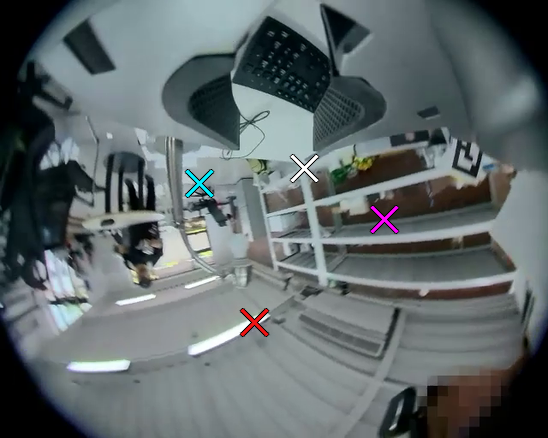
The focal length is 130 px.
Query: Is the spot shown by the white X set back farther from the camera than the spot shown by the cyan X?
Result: No.
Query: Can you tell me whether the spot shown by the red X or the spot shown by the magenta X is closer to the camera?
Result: The spot shown by the magenta X.
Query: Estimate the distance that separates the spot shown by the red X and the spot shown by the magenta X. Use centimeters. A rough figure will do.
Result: 228 cm.
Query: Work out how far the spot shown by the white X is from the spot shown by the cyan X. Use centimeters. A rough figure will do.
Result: 236 cm.
